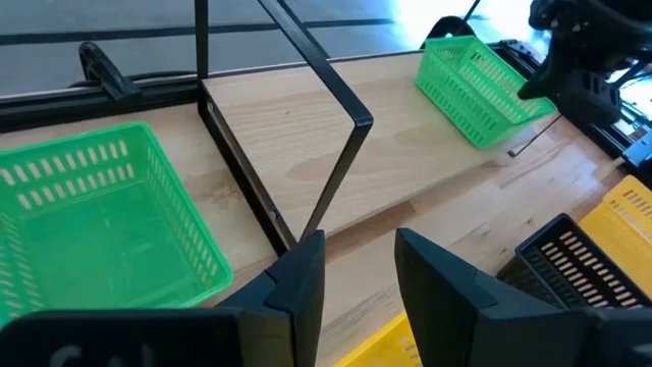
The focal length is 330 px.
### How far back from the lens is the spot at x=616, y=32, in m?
About 0.287 meters.

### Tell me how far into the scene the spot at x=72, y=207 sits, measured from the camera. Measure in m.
Estimated at 0.265 meters.

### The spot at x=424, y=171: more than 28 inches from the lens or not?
no

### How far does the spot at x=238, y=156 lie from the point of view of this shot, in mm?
Approximately 307 millimeters.

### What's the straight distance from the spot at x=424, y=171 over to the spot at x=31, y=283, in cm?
It's about 34.2 centimeters.

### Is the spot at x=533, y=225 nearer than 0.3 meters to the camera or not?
no

